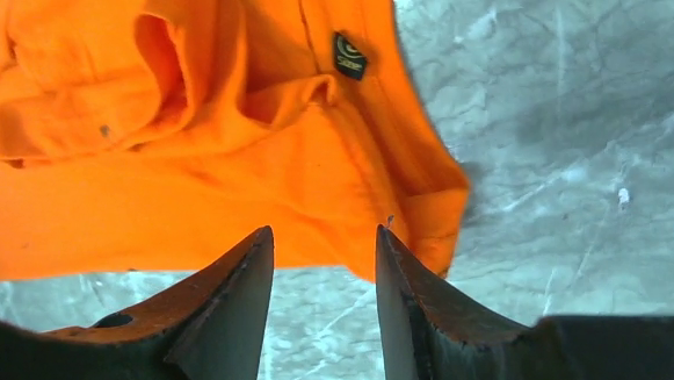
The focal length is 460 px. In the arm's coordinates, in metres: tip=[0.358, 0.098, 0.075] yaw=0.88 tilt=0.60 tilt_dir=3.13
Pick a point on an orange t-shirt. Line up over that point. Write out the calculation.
Orange t-shirt: pixel (191, 81)
Spot straight below the gripper: (359, 199)
Offset right in the picture ~ -0.066 m
Offset up in the picture ~ 0.041 m
Picture right, in the arm's axes = (cos(yaw), sin(yaw)) = (cos(0.88), sin(0.88)) = (0.637, 0.771)
Picture up, in the arm's axes = (-sin(yaw), cos(yaw)) = (-0.771, 0.637)
Move = offset right * picture right + offset up * picture up = -0.066 * (0.637, 0.771) + 0.041 * (-0.771, 0.637) = (-0.074, -0.025) m
New position = tip + move = (0.358, 0.098) + (-0.074, -0.025) = (0.284, 0.073) m
Length of the move = sqrt((-0.074)**2 + (-0.025)**2) = 0.078 m
Already lined up (within 0.02 m)? 0.078 >= 0.02, so no
